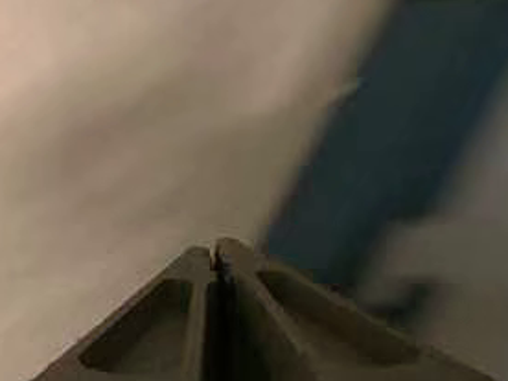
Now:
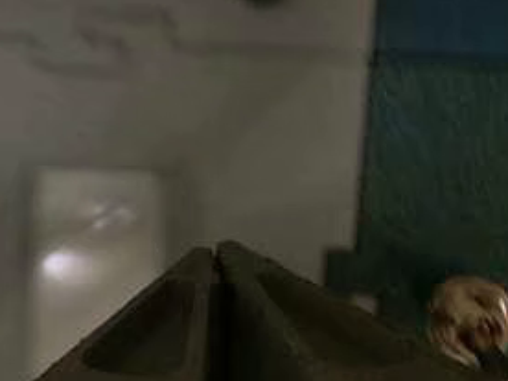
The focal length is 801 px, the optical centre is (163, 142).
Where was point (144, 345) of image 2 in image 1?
on the gripper
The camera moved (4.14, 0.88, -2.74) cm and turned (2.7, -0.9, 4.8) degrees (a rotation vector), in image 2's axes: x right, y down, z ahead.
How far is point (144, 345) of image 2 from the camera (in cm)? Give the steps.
In image 1: it moves with the camera, so can't triangulate
Estimated depth ~ 9.7 cm
